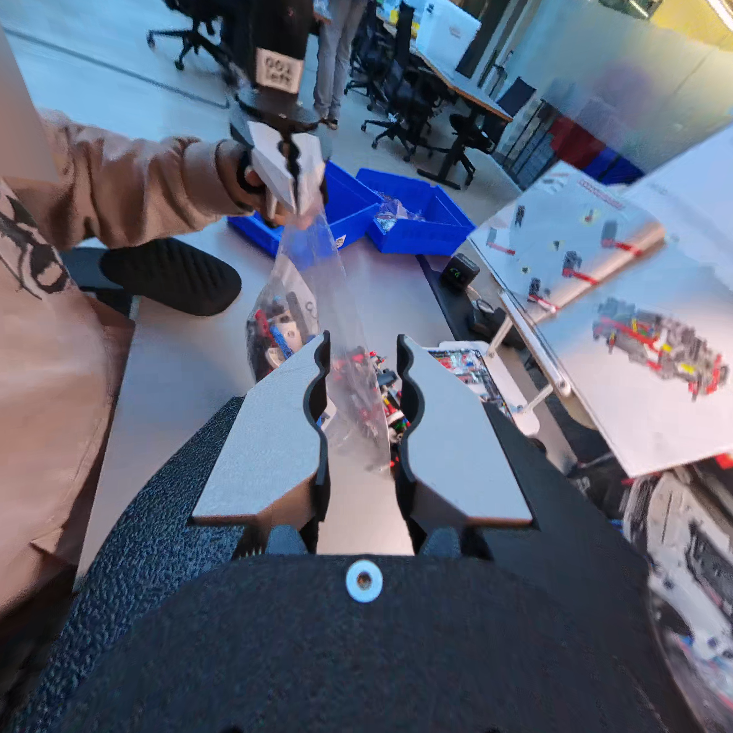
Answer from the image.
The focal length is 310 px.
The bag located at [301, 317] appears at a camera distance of 259 millimeters.
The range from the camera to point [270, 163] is 240 millimeters.
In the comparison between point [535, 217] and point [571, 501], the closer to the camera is point [571, 501].
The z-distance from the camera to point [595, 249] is 443 millimeters.
